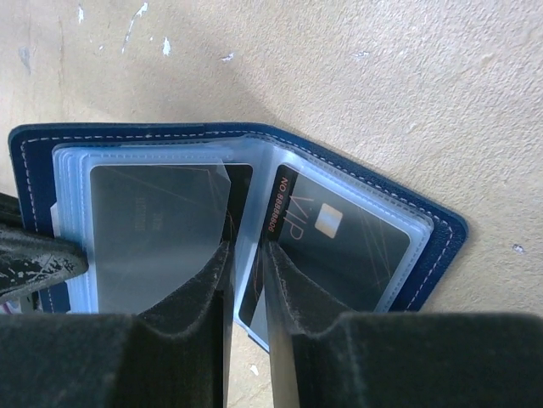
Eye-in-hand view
Which lies at the greater depth: the cover at (30, 170) or pixel (271, 169)? Answer in a sentence. Answer "none" if you can't see it.
Pixel (271, 169) is further.
Where in the image can you see a dark VIP credit card? Answer "none" if you can't see it.
(345, 246)
How far apart are pixel (429, 172) and pixel (349, 108) in real space, point to point, in millimetres? Tell me briefly.
About 32mm apart.
Locate a grey credit card with one point. Answer "none" if you can't see it.
(148, 229)
which is deeper pixel (343, 358) or pixel (119, 225)
Answer in a sentence.
Pixel (119, 225) is farther.
